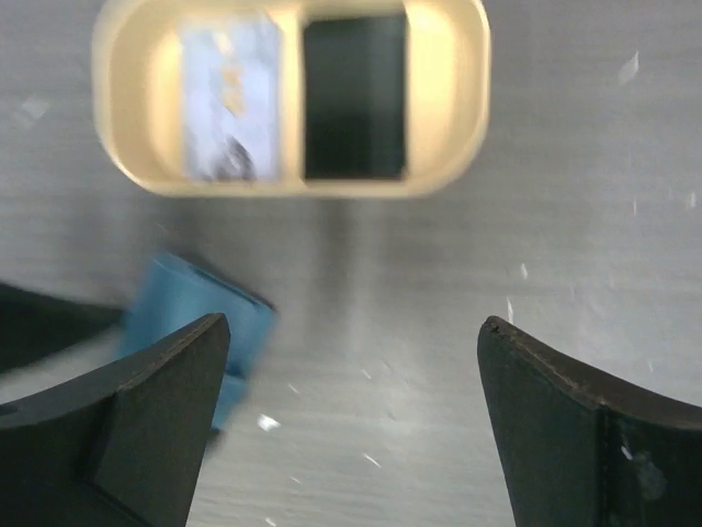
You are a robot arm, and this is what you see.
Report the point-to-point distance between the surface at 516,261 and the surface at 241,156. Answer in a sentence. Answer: The real-world distance between the surface at 516,261 and the surface at 241,156 is approximately 16.3 cm.
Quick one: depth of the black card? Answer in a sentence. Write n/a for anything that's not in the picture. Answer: The black card has a depth from the camera of 25.7 cm.
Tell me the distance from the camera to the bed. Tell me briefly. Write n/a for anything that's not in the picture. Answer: n/a
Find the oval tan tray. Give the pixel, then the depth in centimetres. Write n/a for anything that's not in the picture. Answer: 119,122, 24.6 cm
